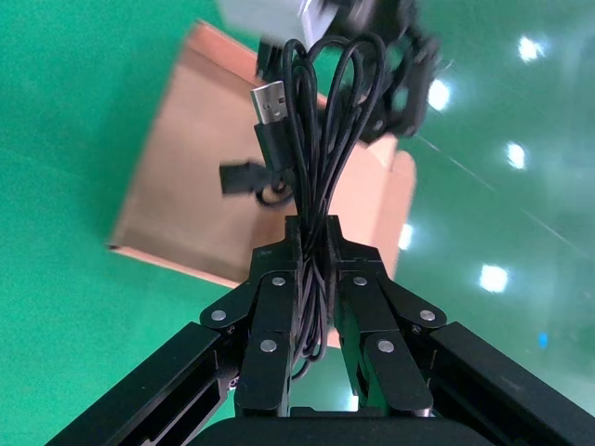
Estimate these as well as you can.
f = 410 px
Relative to the camera, is the surface at (396, 216) farther off than the box near (181, 186)? Yes or no?
=> Yes.
which one closer to camera, the surface at (80, 201) or the surface at (252, 384)?
=> The surface at (252, 384).
Depth to the surface at (93, 322), please.
=> Roughly 38.7 cm.
Need the camera-distance difference: the surface at (423, 279) minus the surface at (154, 137).
=> Roughly 22.7 cm.
What's the distance to the surface at (237, 222) from the camera position?
=> Roughly 46.9 cm.
Checking: how far is the box near (181, 186) from the surface at (93, 322)?
=> Roughly 16.2 cm.
